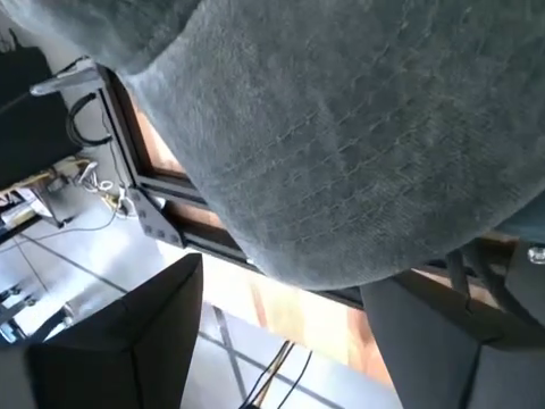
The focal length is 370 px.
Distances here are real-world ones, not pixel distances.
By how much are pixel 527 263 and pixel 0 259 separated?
4.266 metres

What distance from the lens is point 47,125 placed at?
181.7 centimetres

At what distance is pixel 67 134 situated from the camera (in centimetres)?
189.2

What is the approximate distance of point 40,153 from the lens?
1.788 metres

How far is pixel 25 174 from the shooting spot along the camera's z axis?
1734mm

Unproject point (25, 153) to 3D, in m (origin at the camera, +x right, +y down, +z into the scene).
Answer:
(-1.222, -0.250, 1.736)

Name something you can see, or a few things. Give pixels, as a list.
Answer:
- hat (361, 135)

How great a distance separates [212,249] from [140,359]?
11.74 inches

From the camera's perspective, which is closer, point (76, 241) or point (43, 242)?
point (76, 241)

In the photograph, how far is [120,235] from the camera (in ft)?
7.713

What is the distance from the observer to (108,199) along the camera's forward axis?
2.158 m

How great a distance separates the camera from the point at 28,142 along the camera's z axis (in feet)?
5.732

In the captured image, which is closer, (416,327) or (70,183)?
(416,327)

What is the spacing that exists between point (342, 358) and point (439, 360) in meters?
0.300

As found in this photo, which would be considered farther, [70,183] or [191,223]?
[70,183]

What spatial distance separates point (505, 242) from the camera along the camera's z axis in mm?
199

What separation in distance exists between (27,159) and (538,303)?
81.49 inches

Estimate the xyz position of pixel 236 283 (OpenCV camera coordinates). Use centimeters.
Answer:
(-3.7, 8.1, 37.4)
